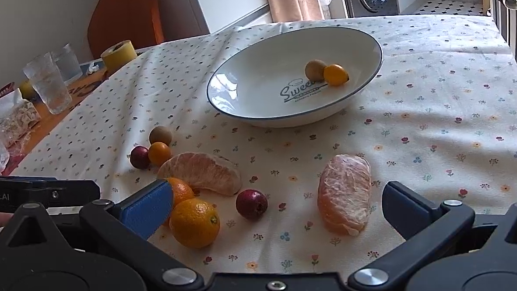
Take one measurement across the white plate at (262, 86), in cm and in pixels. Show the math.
True size ≈ 19.6 cm
Edges: (208, 98), (381, 58)
Apparent size = √((381 − 208)² + (98 − 58)²) = 178 px
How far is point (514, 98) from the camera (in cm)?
27.1
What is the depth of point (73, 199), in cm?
19.2
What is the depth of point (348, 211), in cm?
21.8
